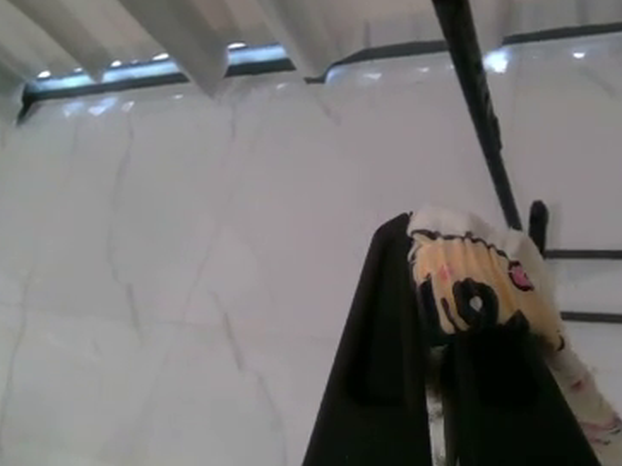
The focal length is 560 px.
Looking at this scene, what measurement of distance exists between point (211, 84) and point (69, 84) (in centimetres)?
79.7

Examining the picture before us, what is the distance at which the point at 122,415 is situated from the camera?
1433 millimetres

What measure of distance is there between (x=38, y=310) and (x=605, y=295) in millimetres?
1594

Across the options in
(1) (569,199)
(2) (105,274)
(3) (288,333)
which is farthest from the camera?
(2) (105,274)

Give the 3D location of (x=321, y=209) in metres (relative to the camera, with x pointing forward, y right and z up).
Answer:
(1.506, 0.034, 0.060)

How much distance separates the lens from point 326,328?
1.310 metres

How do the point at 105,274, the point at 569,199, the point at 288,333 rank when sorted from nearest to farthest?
the point at 569,199, the point at 288,333, the point at 105,274

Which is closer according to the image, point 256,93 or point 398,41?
point 398,41

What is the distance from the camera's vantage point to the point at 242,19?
5.745 feet

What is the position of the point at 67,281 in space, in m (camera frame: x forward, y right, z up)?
(1.792, -0.740, -0.153)

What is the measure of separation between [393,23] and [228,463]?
4.105 feet

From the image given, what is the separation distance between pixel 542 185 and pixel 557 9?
505mm

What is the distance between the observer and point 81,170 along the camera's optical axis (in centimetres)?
207.0

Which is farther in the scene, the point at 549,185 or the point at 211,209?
the point at 211,209

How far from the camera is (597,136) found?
4.095 ft

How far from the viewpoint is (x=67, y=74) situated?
2308mm

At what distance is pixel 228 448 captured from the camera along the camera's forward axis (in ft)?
4.128

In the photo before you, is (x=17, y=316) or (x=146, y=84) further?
(x=146, y=84)

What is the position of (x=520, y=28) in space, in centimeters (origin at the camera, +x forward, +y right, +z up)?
(146.0, 56.9, 55.6)

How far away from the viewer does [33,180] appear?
7.107ft

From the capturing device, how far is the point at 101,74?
2.217m

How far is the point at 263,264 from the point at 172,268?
0.984 ft

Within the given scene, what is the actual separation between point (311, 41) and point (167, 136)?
61.6cm
